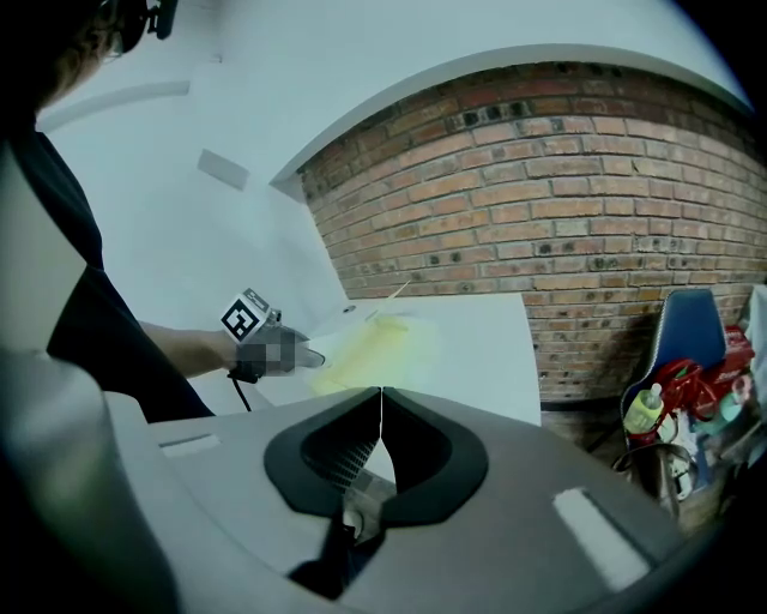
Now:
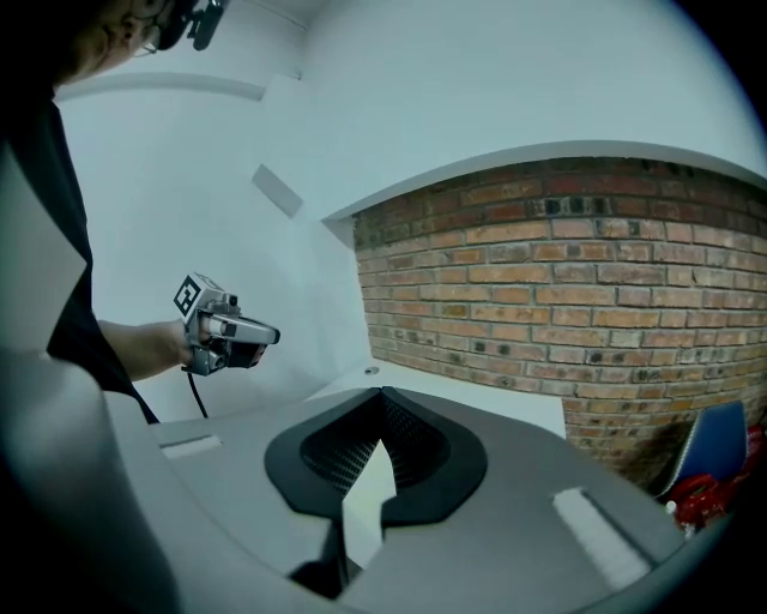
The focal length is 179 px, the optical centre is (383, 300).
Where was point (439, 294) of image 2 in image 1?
[388, 221]
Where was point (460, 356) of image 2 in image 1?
[420, 274]
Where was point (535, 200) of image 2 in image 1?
[453, 116]
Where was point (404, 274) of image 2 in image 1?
[355, 211]
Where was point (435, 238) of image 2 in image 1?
[373, 170]
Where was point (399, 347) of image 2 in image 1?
[368, 281]
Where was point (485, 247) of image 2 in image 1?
[418, 167]
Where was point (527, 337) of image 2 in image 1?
[474, 240]
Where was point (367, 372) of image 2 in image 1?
[345, 311]
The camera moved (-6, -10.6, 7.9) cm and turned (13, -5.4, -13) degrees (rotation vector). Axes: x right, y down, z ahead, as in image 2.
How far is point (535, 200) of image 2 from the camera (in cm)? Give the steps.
In image 1: (453, 116)
Lens distortion: too large to triangulate
Depth by eye ≈ 35.4 cm
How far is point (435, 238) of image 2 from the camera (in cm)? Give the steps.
In image 1: (373, 170)
Lens distortion: too large to triangulate
Depth by eye ≈ 55.7 cm
